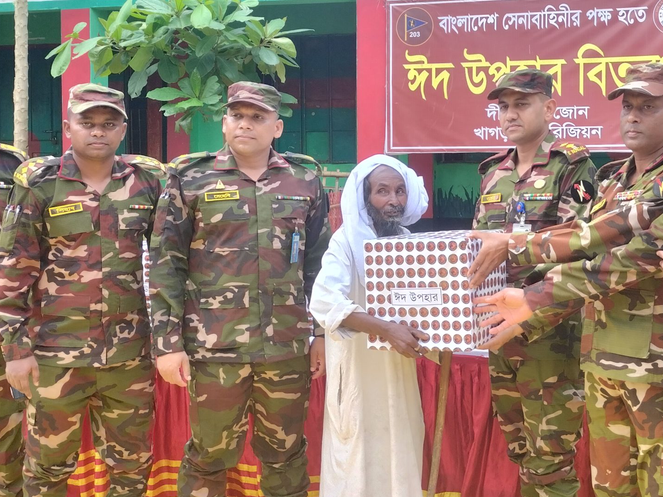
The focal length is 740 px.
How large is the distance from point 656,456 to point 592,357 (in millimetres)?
384

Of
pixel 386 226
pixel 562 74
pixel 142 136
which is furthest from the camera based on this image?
pixel 142 136

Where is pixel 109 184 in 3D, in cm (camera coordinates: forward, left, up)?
(330, 94, 28)

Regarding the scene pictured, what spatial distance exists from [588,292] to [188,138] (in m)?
8.42

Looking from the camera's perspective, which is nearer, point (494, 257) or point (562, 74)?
point (494, 257)

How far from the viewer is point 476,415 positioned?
3.38 meters

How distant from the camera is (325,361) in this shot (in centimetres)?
327

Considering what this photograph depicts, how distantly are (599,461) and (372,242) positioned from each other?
1132 mm

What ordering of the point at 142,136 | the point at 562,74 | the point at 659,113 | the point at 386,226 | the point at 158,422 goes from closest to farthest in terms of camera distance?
the point at 659,113, the point at 386,226, the point at 158,422, the point at 562,74, the point at 142,136

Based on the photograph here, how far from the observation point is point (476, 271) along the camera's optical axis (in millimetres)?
2590

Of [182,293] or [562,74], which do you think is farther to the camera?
[562,74]

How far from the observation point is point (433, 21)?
736 centimetres

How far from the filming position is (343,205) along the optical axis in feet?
9.74

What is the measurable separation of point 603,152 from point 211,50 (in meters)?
4.59

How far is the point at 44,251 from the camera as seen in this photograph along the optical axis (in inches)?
130

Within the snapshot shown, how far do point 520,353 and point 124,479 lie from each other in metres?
1.79

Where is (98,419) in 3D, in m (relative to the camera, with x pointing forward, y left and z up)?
(3.38, 0.98, -0.72)

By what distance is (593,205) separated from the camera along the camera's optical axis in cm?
279

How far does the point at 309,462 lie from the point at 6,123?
10212 millimetres

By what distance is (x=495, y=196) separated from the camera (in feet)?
10.1

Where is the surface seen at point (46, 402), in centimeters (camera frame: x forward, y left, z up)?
(326, 115, -62)

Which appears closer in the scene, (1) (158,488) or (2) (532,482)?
(2) (532,482)

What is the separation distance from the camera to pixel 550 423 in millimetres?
2851
